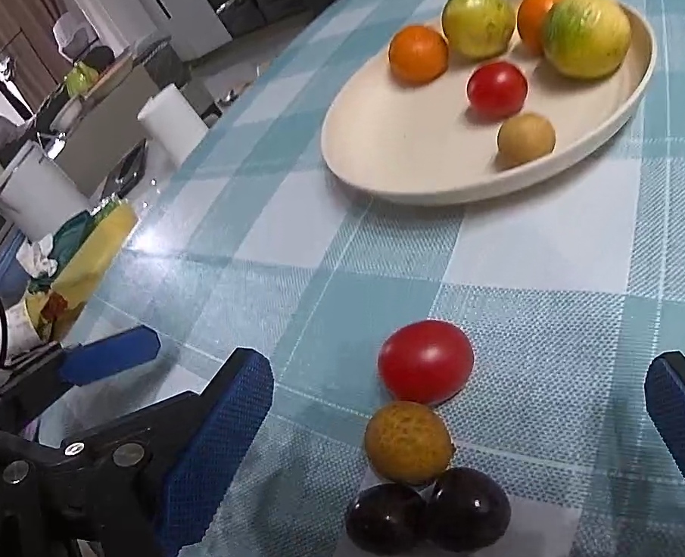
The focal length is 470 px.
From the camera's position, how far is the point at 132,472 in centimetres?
6.8

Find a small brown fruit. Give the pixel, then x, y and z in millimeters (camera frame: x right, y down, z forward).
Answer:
(525,140), at (80, -62, 189)

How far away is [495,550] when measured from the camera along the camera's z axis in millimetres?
124

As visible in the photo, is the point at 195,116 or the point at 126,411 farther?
the point at 195,116

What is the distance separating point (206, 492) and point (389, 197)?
0.536ft

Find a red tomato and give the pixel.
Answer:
[497,89]

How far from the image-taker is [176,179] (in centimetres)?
45.6

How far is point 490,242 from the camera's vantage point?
0.196 m

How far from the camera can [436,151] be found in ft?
0.815

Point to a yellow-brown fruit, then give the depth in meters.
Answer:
(408, 441), 0.140 meters

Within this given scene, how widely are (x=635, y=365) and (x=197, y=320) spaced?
0.795ft

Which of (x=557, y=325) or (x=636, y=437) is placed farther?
(x=557, y=325)

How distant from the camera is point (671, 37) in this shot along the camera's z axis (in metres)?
0.205

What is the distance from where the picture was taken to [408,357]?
15.7 cm

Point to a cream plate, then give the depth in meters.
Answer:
(406, 154), 0.261 meters

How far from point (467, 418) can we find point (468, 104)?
18.8cm

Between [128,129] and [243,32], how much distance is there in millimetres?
2480

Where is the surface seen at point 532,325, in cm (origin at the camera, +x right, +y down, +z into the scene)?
(7.0, 1.9, 16.3)

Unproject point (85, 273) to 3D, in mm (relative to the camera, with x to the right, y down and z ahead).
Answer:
(-364, 3, 579)

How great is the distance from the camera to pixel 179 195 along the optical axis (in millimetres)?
426

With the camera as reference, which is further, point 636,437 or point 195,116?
point 195,116
